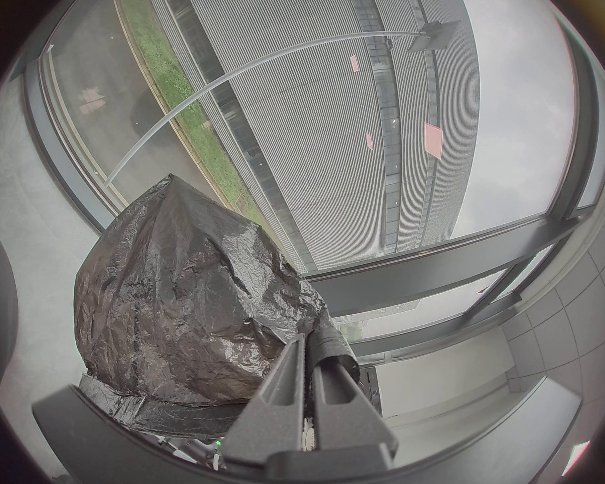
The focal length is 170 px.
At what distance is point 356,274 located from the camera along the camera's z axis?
2.037 ft

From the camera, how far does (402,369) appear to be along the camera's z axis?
5.066ft

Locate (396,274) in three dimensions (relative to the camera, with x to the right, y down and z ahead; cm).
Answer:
(34.3, 11.8, 57.7)

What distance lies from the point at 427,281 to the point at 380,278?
0.570 feet

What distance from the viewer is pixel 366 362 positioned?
169.4 cm

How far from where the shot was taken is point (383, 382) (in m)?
1.487

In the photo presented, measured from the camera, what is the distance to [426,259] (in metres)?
0.570

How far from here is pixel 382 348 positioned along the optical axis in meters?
1.564

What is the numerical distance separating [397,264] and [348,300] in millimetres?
235

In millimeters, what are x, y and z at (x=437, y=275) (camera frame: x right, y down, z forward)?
(491, 118, 524)

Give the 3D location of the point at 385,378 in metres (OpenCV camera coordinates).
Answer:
(0.947, 1.555, 1.512)

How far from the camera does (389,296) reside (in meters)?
0.540

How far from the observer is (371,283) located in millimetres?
585

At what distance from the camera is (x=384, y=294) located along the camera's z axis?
55.0 cm
